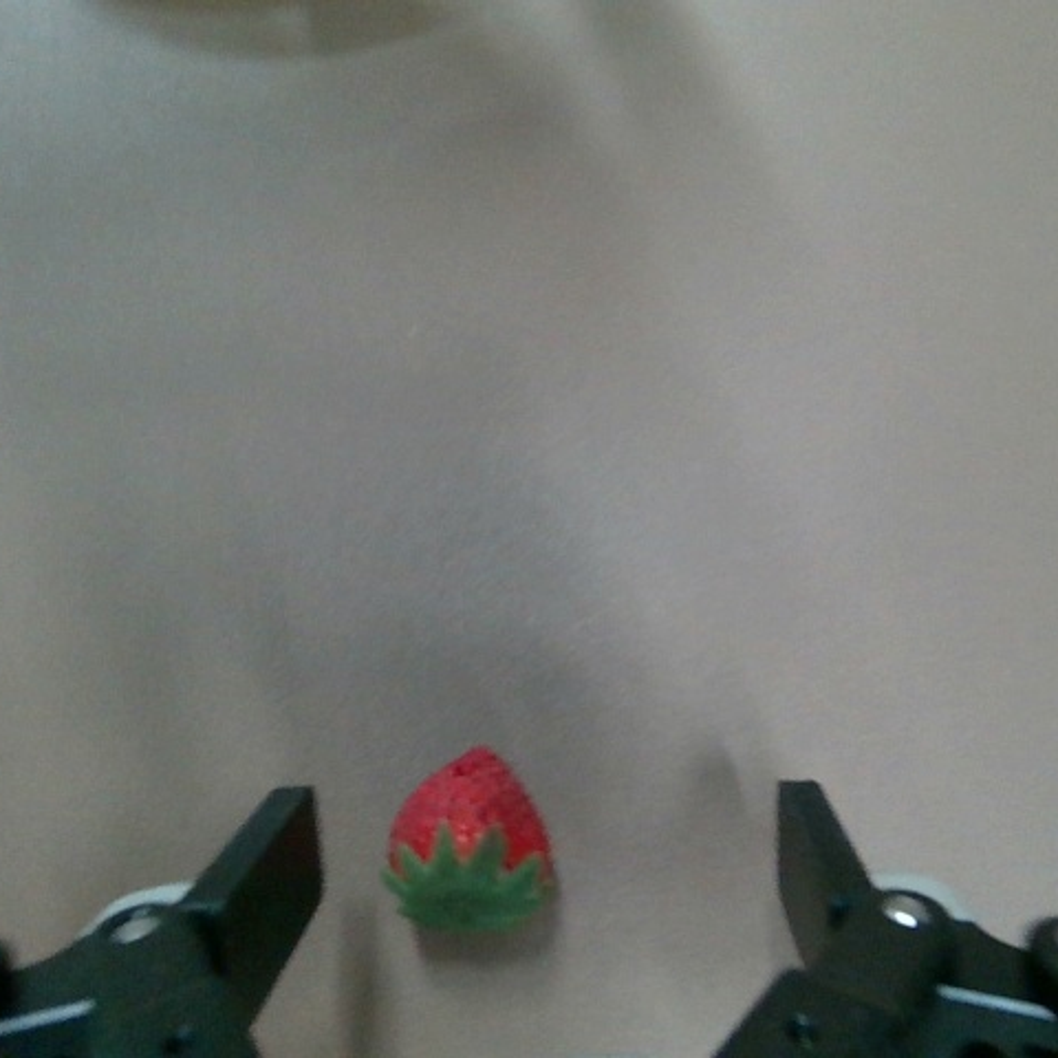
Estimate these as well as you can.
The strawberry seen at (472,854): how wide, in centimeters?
3.0
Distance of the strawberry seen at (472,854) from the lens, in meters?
0.162
